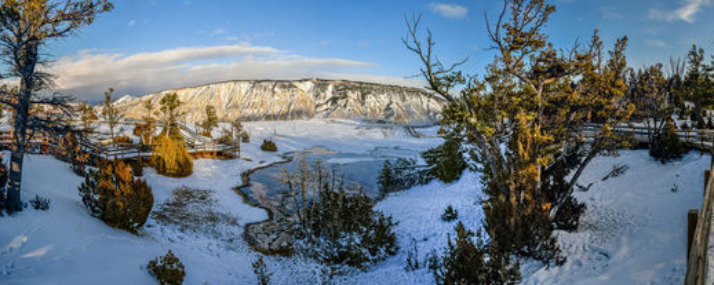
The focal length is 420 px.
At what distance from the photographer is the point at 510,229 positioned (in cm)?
1017

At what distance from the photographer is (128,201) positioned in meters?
12.2

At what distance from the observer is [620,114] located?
39.3ft

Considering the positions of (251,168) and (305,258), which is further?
(251,168)

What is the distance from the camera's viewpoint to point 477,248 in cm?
950

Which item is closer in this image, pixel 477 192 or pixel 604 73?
pixel 604 73

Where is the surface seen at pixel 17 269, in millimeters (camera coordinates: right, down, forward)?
(-6638, 2488, 7497)

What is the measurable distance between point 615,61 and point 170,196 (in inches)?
743

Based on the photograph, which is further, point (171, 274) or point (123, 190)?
point (123, 190)

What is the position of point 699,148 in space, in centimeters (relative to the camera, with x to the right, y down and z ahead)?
(1616, 27, 2220)

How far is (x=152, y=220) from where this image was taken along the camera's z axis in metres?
14.6

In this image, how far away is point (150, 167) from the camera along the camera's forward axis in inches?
998

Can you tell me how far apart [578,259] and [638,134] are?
785 inches

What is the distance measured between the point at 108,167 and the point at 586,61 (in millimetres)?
14130

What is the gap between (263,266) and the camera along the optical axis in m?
12.0

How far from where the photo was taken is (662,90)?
23561mm

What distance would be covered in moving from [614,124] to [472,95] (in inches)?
152

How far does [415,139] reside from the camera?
230ft

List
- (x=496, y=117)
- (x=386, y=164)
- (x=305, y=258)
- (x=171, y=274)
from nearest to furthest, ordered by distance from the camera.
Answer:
1. (x=171, y=274)
2. (x=496, y=117)
3. (x=305, y=258)
4. (x=386, y=164)

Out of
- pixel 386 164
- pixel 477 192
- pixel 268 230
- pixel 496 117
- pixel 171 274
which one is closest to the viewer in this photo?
pixel 171 274

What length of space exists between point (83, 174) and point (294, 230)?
11.6 m

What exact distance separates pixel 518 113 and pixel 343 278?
6.41m

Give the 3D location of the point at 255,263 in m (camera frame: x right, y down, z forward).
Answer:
(-2.98, 3.55, 12.02)
